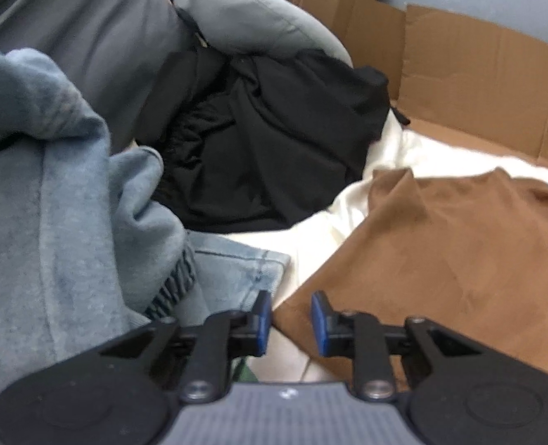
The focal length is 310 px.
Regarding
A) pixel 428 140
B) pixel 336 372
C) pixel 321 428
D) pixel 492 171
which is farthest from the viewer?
pixel 428 140

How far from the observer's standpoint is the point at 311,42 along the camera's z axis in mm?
293

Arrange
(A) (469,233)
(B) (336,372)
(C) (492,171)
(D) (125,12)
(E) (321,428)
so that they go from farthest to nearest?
1. (C) (492,171)
2. (D) (125,12)
3. (A) (469,233)
4. (B) (336,372)
5. (E) (321,428)

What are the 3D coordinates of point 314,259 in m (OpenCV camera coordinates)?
(0.026, 0.023, 0.194)

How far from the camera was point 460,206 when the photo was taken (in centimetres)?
23.9

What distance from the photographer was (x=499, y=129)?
407 mm

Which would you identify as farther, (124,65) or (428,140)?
(428,140)

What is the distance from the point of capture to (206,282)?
0.180 metres

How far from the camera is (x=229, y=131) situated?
0.265 m

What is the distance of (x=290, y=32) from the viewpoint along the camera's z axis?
0.930 feet

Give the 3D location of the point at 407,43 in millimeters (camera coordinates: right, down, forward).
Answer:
(224, -306, 417)

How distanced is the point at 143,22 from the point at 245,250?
0.277 meters

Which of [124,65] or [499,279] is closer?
[499,279]

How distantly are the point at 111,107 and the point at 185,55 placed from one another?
104 mm

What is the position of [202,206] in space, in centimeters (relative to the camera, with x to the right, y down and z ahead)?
(-5.4, -1.2, 22.8)

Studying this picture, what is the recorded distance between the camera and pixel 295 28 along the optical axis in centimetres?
28.2

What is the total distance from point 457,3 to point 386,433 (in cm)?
58.4

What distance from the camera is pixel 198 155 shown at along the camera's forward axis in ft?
0.843

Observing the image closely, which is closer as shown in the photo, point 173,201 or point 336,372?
point 336,372

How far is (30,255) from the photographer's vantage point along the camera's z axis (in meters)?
0.087

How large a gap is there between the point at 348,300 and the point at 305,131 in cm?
15.3

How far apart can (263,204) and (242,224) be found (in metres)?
0.024
